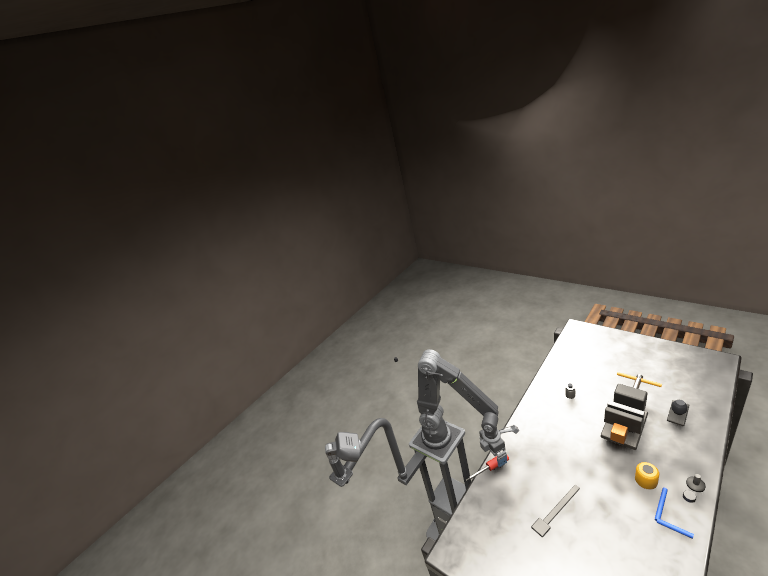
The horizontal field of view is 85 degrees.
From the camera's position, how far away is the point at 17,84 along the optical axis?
2174 mm

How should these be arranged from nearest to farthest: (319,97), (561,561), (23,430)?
(561,561)
(23,430)
(319,97)

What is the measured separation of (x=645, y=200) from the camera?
3307 millimetres

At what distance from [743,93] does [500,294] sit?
230.5 centimetres

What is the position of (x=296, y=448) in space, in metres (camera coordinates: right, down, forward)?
(-0.658, 1.206, 3.160)

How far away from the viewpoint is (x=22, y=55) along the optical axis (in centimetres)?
216.9

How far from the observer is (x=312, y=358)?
13.216 feet

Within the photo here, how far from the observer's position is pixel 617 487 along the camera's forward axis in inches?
60.80

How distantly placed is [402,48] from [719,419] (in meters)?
3.695

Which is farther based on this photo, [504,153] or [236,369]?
[504,153]

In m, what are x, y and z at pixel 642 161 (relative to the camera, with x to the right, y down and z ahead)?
(1.953, -0.956, 3.176)

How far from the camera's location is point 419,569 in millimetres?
2277

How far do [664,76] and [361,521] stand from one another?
3.506 metres

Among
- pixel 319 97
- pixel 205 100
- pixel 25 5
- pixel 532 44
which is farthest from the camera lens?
pixel 319 97

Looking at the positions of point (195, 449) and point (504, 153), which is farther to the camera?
point (504, 153)

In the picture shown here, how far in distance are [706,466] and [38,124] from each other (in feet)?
11.424

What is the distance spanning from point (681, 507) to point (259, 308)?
3025mm

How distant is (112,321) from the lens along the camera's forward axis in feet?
8.908

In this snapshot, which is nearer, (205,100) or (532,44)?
(205,100)

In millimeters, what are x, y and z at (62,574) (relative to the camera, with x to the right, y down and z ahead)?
(-2085, 1858, 2726)

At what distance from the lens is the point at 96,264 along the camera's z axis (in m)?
2.590

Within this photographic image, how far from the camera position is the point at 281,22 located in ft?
10.657

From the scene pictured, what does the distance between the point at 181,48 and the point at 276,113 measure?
0.788 m
